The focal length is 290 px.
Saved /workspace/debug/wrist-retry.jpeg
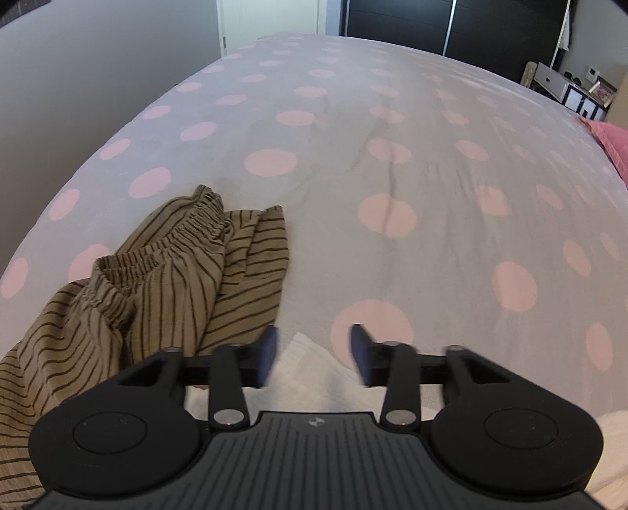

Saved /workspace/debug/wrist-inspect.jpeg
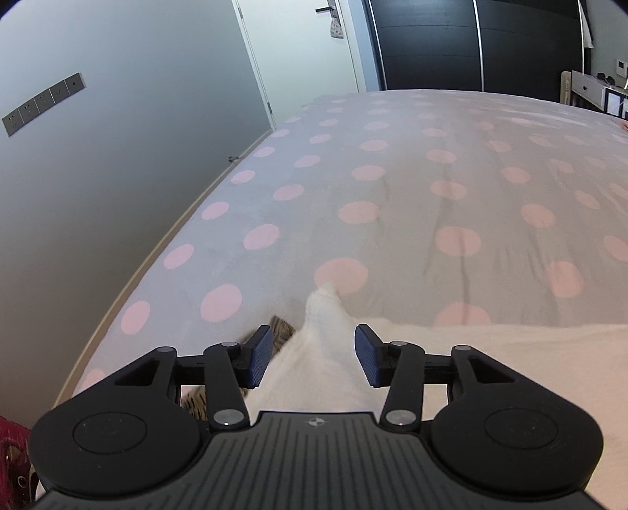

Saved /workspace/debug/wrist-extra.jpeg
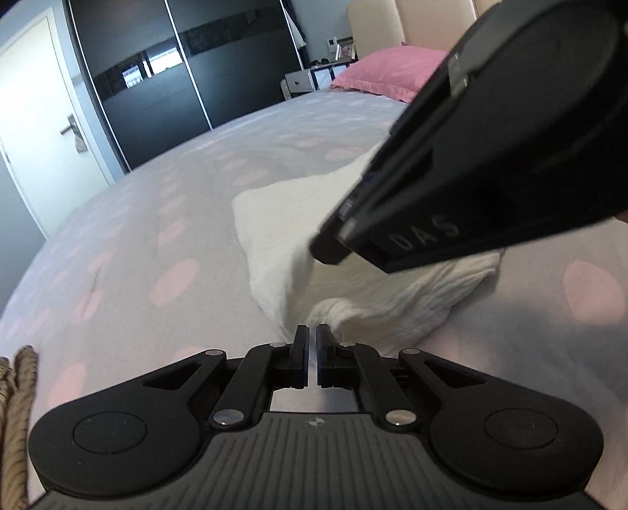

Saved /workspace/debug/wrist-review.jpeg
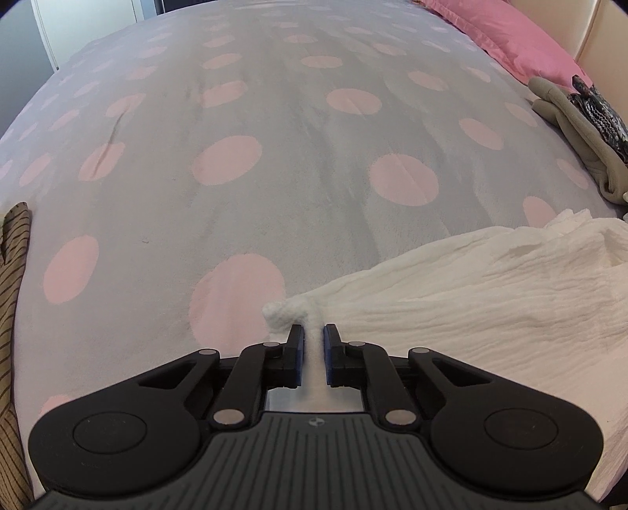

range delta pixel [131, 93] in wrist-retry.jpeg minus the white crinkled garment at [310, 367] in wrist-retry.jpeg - 95.8 centimeters.
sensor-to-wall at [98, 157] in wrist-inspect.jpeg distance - 98.6 centimeters.
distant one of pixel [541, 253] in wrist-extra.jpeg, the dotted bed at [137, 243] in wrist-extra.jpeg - The dotted bed at [137, 243] in wrist-extra.jpeg.
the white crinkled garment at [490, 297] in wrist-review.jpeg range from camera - 17.1 centimeters.
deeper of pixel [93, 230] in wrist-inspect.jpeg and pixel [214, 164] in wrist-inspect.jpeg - Pixel [214, 164] in wrist-inspect.jpeg.
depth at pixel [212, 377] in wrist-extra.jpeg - 8.0 centimeters.
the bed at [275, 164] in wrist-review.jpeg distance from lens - 26.9 centimeters.
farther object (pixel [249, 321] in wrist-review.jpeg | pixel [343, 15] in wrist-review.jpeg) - Pixel [343, 15] in wrist-review.jpeg.
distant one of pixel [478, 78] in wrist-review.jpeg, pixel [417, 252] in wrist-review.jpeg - Pixel [478, 78] in wrist-review.jpeg.
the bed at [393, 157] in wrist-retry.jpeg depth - 40.9 centimeters.
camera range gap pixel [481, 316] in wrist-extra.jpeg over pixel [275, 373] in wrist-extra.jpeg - 8.6 centimeters.
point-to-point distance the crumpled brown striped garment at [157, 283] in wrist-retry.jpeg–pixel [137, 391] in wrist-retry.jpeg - 18.5 centimeters.
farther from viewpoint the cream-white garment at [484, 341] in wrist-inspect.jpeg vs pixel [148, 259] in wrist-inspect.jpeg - Pixel [148, 259] in wrist-inspect.jpeg.
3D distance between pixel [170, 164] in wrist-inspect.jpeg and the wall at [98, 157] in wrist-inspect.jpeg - 46.0 centimeters.
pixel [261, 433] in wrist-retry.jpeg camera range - 5.5 centimeters.
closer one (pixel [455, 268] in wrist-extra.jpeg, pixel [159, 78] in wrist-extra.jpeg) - Pixel [455, 268] in wrist-extra.jpeg.
